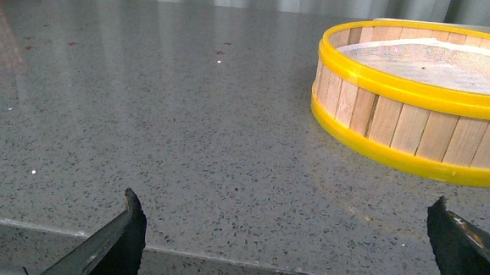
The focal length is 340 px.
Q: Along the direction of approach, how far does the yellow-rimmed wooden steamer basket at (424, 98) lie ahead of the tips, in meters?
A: About 0.126 meters, forward only.
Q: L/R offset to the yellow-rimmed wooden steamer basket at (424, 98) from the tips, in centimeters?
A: Best guess: 10.2 centimeters to the right.
